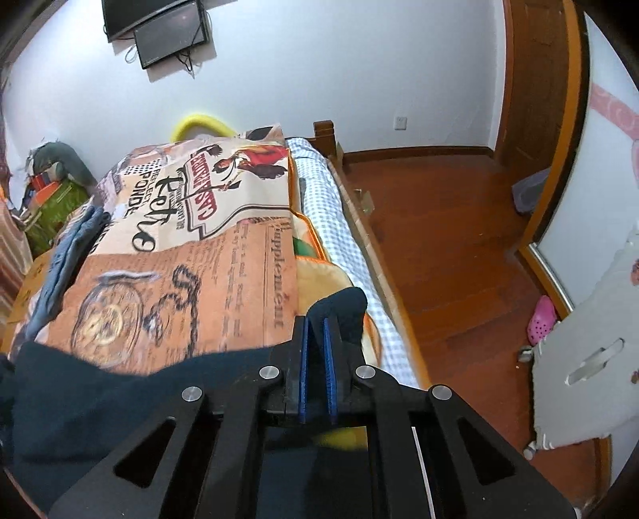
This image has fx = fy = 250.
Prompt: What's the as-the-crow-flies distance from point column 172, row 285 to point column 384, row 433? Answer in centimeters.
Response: 29.6 centimeters.

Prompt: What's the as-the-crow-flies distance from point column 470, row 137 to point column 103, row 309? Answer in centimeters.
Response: 216.6 centimeters.

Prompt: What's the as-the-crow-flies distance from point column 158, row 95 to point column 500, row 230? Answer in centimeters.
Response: 198.0 centimeters.

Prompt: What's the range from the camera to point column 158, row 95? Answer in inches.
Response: 37.1 inches.

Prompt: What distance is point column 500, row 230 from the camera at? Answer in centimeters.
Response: 95.9 centimeters.

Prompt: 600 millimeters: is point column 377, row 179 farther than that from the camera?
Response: Yes.

